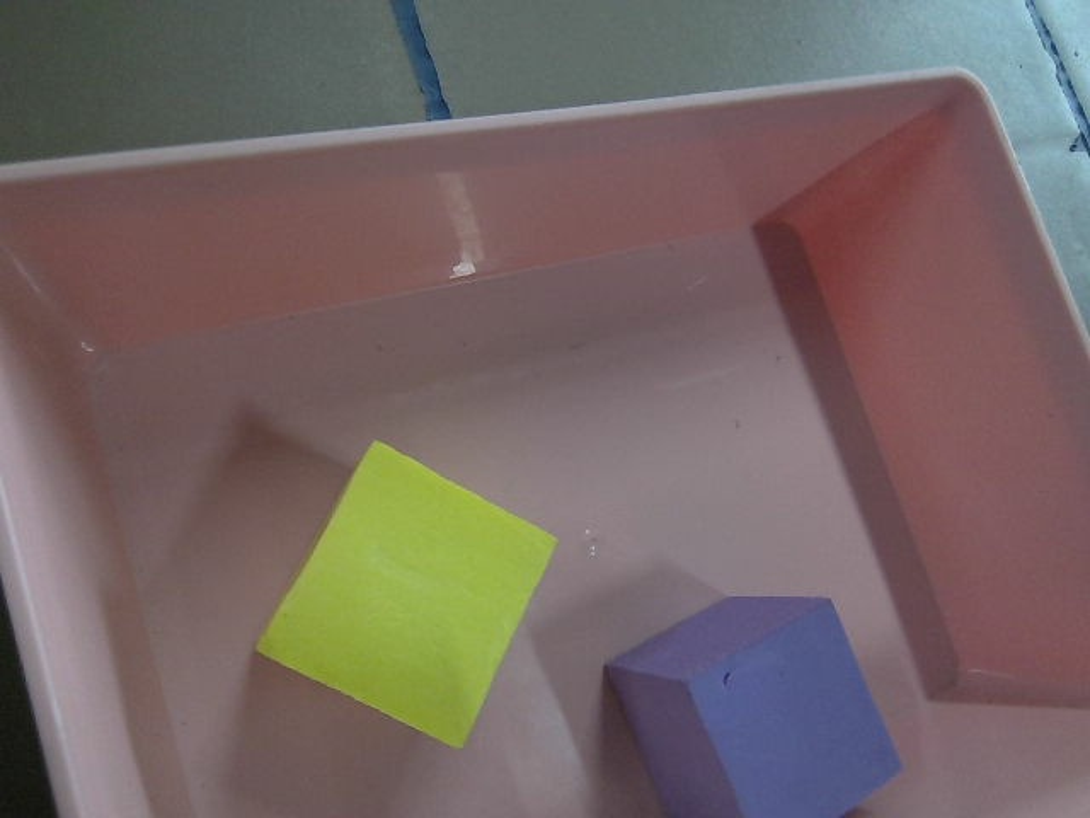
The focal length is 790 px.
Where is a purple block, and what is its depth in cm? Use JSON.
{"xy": [751, 711], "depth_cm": 24.2}
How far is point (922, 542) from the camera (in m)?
0.352
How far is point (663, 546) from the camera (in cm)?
31.2
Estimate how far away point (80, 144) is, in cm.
27.3
